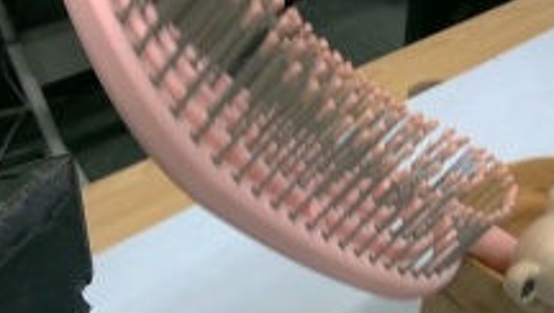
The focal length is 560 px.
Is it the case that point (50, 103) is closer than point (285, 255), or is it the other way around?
point (285, 255)

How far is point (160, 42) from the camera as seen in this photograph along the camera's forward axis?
3.60 inches

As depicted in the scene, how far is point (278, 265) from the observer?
0.29 meters

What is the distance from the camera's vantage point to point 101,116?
186.6 cm

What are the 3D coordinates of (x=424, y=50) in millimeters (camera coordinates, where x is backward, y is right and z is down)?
(-525, 139, -99)

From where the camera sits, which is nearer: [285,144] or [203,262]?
[285,144]

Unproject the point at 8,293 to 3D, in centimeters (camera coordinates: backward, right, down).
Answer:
(-7.4, -3.5, 1.8)

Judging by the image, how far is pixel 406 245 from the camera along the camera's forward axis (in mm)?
121

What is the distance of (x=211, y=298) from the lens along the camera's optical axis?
0.903 ft

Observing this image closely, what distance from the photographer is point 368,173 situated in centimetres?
11.4

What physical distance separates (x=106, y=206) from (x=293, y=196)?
29.6 centimetres

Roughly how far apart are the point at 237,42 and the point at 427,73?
1.355 feet

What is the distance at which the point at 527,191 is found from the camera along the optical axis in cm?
21.2

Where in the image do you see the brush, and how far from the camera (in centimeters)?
(275, 139), 10.1 centimeters

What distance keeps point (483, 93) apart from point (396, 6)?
197.2cm

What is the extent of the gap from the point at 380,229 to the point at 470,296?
0.237 ft

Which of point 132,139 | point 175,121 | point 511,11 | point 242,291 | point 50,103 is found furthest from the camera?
point 50,103

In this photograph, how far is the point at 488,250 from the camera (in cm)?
16.0
